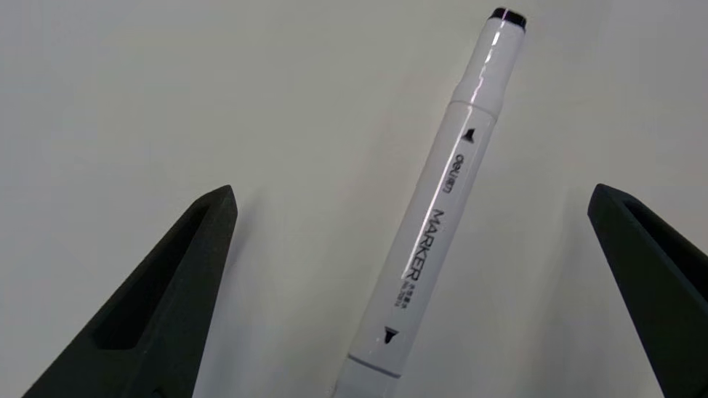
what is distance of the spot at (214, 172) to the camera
around 6.2 in
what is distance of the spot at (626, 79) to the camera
around 6.3 in
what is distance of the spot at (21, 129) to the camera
around 6.4 in
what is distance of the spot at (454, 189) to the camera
around 5.4 in
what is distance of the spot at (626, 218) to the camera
around 3.9 in
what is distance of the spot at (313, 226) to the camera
around 6.0 in
